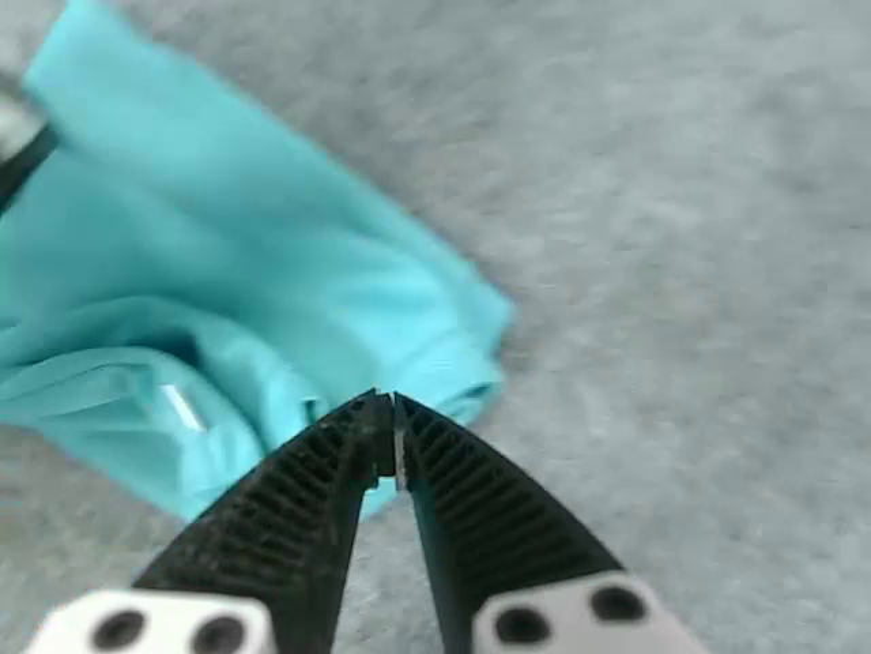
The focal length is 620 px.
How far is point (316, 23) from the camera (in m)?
0.203
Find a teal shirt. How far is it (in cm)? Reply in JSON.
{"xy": [230, 300], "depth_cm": 22.4}
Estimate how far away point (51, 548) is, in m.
0.242
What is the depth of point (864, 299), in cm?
24.3
